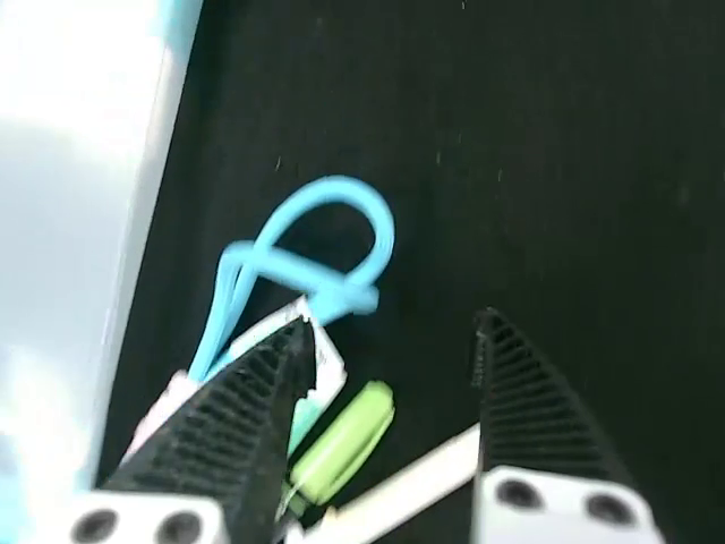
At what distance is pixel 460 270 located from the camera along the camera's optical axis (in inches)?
7.43

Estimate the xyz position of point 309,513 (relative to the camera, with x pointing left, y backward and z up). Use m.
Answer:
(0.016, -0.173, -0.083)

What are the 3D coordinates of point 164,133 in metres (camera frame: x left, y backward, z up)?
(0.067, -0.181, 0.046)

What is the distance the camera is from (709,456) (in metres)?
0.194

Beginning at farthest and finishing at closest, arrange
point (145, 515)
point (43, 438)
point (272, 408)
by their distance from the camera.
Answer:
point (43, 438)
point (272, 408)
point (145, 515)

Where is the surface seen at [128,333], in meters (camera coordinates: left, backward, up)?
(0.077, -0.175, -0.023)

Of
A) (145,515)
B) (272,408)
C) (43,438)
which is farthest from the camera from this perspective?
(43,438)

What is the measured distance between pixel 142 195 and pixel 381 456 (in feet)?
0.405

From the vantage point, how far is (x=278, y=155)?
18.4 cm

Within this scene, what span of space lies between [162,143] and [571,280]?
0.156 meters

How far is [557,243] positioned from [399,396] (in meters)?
0.082

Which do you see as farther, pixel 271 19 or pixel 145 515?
pixel 271 19

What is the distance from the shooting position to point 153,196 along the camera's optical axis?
0.179 metres

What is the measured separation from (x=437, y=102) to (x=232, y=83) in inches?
2.94

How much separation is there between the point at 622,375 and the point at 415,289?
8.4cm

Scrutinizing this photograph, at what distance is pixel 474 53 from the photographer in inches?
7.61

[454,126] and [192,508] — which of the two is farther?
[454,126]

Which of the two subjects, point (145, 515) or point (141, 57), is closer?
point (145, 515)

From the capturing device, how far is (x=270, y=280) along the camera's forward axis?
0.181 m

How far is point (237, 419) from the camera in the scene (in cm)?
9.6

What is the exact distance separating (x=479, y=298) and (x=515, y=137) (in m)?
0.062

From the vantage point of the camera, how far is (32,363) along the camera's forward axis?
17.3 centimetres

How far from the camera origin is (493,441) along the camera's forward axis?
0.089m
